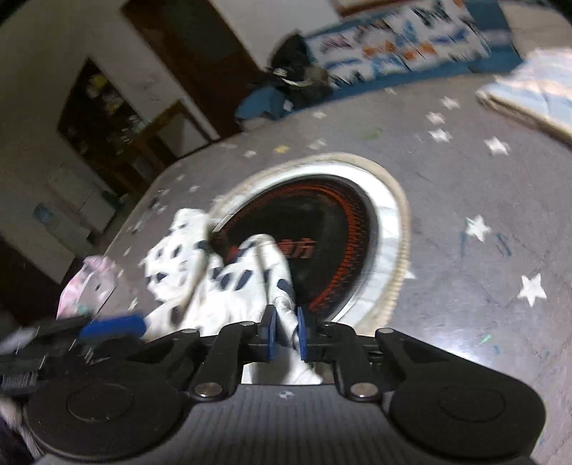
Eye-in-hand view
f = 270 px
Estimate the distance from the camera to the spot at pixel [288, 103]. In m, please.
I'd estimate 1.41 metres.
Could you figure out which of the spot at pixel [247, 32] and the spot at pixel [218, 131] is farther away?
Probably the spot at pixel [218, 131].
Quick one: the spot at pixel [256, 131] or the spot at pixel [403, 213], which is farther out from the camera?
The spot at pixel [256, 131] is further away.
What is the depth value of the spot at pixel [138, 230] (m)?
Roughly 0.56 metres from the viewpoint.
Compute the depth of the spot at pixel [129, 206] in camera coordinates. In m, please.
That's 3.61 metres.
